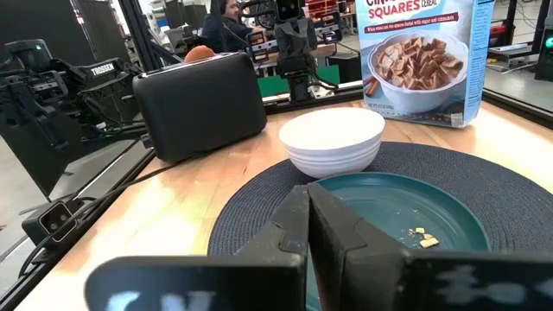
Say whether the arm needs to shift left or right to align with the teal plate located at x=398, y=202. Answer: right
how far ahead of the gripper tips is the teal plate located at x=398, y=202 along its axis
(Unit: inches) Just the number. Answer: 7.4
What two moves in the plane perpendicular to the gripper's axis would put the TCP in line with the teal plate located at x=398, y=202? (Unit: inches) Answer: right 5.1, then down 4.3
